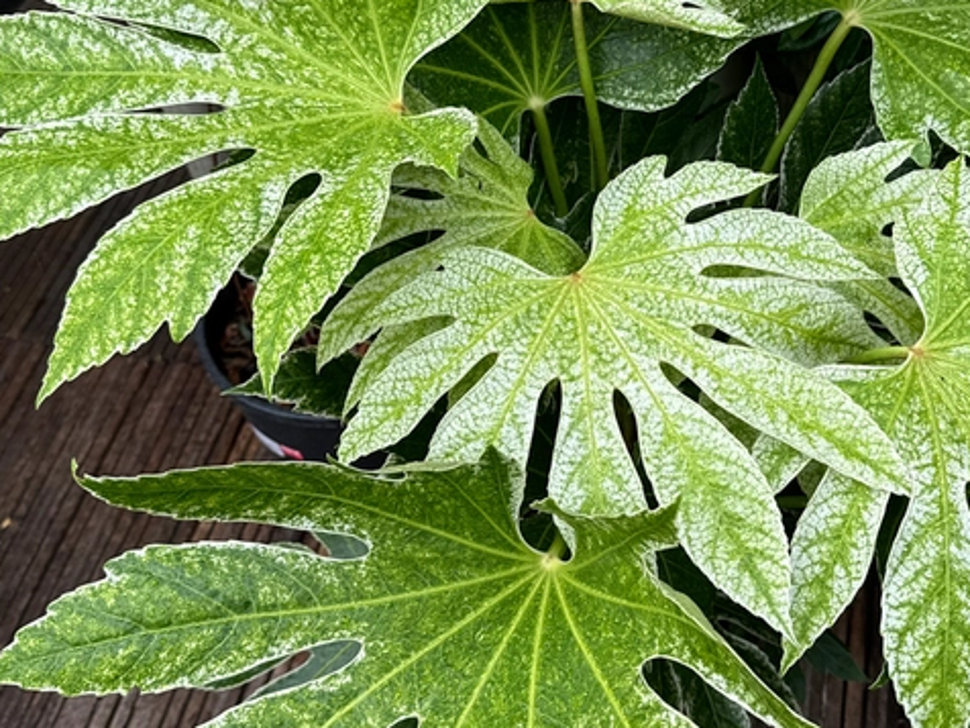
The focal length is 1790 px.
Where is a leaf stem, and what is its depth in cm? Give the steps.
Position in the image: (589, 98)
Edges: (575, 3), (600, 190)
Apparent size = sqrt((600 - 575)^2 + (190 - 3)^2) = 189 px
Physical size ≈ 8.0 cm
Depth = focal length * physical size / apparent size = 1790 * 8.0 / 189 = 75.8 cm
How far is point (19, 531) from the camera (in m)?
1.036
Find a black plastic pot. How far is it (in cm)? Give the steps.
Position in the image: (257, 410)
Edges: (198, 323), (318, 459)
Apparent size = sqrt((318 - 198)^2 + (459 - 323)^2) = 181 px
Physical size ≈ 9.4 cm
Depth = focal length * physical size / apparent size = 1790 * 9.4 / 181 = 93.0 cm
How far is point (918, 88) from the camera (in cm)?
71.7
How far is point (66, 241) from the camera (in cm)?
117.5
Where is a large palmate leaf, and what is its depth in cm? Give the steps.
Position in the image: (636, 366)
Edges: (327, 329), (869, 419)
Apparent size = sqrt((869 - 327)^2 + (419 - 329)^2) = 549 px
Physical size ≈ 20.1 cm
Depth = focal length * physical size / apparent size = 1790 * 20.1 / 549 = 65.5 cm
